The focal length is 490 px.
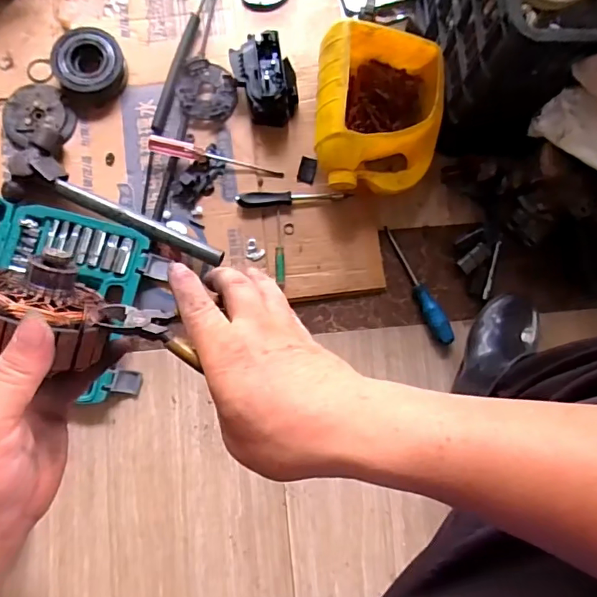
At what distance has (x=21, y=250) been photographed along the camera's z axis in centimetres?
69.5

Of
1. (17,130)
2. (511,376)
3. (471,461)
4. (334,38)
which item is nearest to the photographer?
(471,461)

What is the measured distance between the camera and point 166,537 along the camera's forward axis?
0.674 metres

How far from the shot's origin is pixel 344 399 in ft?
0.783

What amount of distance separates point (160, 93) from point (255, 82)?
0.546 ft

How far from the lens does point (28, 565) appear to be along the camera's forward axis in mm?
654

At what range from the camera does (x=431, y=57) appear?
72.2 cm

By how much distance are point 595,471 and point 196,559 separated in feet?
2.018

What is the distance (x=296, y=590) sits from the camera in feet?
2.214

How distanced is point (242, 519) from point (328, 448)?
20.56 inches

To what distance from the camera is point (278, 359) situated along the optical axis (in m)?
0.257

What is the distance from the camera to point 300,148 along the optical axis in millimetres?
754

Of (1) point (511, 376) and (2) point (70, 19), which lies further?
(2) point (70, 19)

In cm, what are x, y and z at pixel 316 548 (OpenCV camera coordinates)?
(2.6, 35.2, 68.5)

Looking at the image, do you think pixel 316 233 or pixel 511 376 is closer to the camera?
pixel 511 376

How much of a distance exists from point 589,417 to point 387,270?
549 mm

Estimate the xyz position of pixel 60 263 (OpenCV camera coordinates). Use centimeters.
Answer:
(-13.9, -2.0, 28.3)

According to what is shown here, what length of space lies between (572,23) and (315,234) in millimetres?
461

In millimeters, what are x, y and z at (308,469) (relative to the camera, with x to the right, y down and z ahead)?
(5, 84, 238)

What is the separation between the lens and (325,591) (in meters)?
0.676

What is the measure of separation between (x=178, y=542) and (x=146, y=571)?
0.057 meters

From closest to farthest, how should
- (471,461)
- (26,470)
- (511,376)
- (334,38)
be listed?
(471,461), (26,470), (511,376), (334,38)

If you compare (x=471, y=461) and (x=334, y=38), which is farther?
(x=334, y=38)
